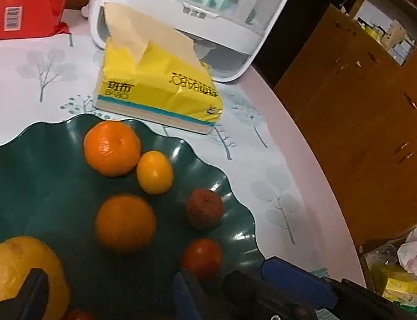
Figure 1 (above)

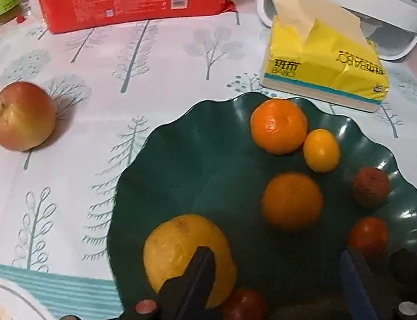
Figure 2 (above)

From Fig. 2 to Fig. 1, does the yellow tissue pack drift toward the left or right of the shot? Left
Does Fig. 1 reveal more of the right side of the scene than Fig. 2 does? Yes
